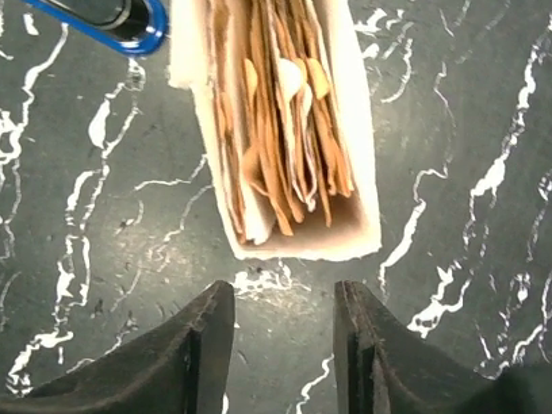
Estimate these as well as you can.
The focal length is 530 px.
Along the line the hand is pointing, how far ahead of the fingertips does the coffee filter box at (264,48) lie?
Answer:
Around 101 millimetres forward.
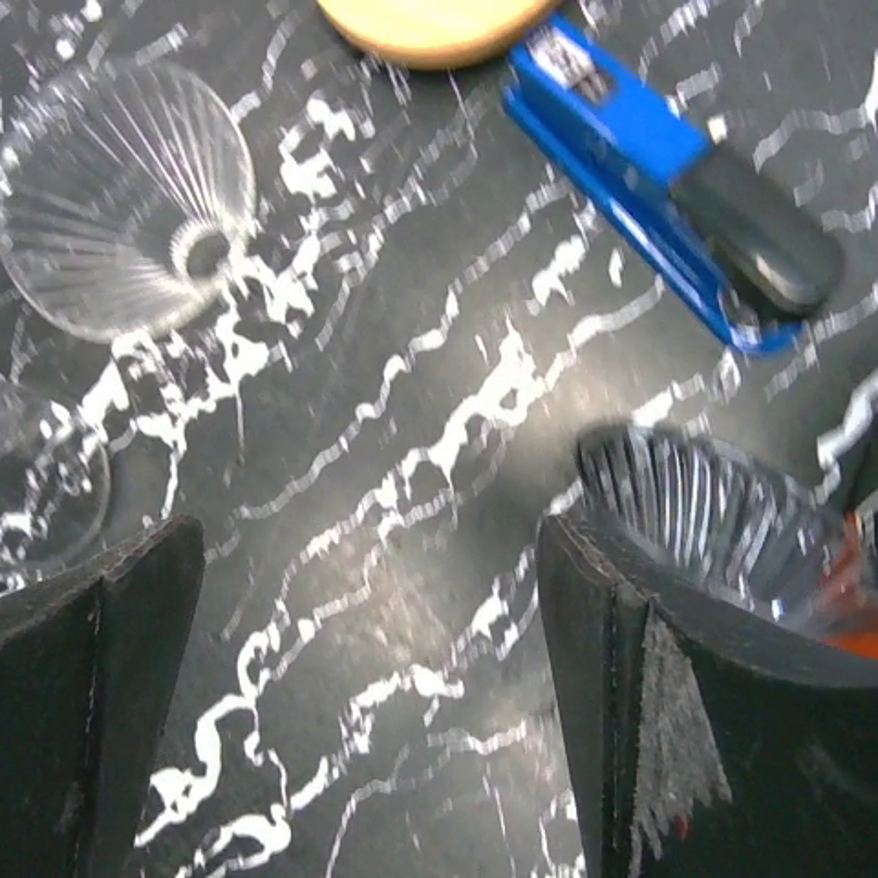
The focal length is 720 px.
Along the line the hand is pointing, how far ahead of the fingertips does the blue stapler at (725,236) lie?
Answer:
Around 117 millimetres forward.
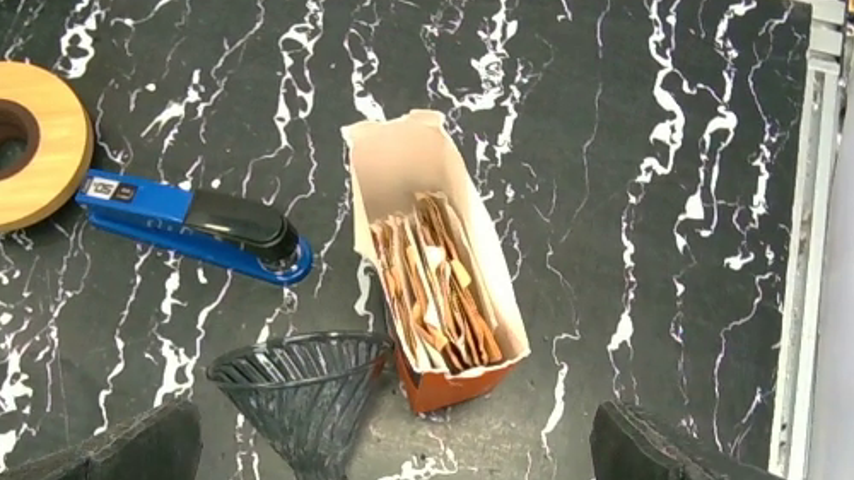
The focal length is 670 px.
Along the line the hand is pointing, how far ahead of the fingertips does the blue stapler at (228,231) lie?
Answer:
Around 222 millimetres forward.
